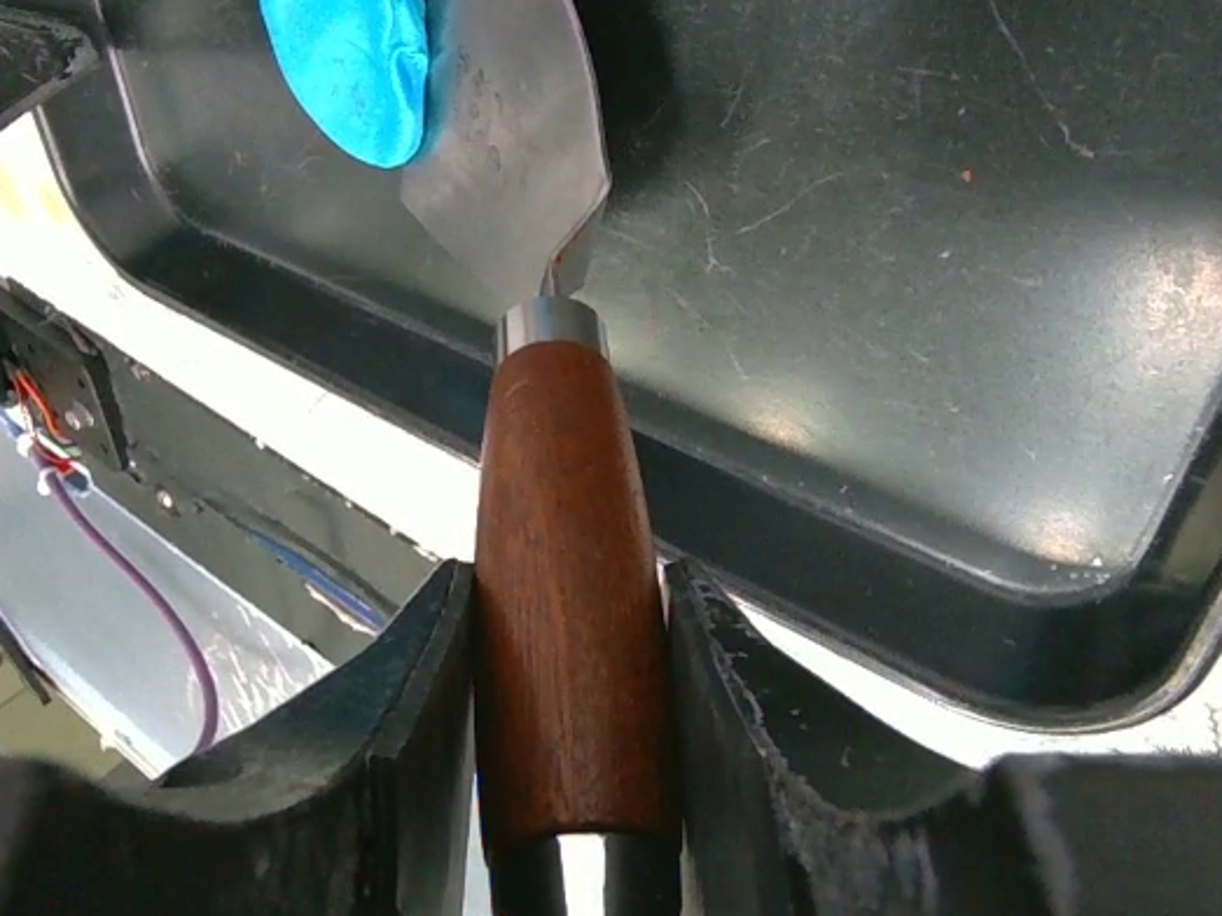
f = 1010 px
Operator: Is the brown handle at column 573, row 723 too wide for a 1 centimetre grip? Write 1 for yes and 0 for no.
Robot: 1
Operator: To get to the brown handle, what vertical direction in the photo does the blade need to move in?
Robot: Down.
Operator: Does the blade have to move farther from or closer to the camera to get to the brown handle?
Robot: Closer.
